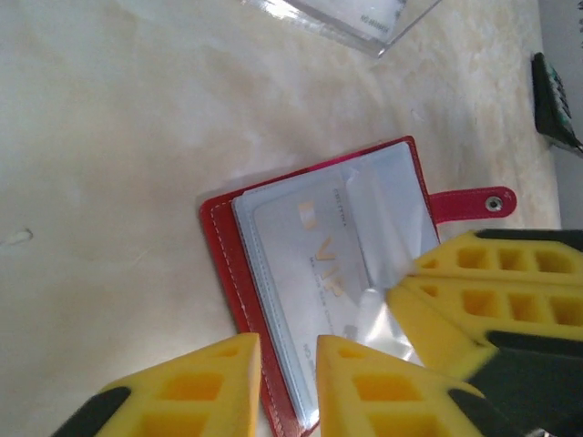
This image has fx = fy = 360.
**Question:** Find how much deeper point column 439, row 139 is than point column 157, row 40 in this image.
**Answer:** 14.5cm.

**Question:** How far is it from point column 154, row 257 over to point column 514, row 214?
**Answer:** 39.3cm.

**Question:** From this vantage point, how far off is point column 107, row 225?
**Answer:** 10.5cm.

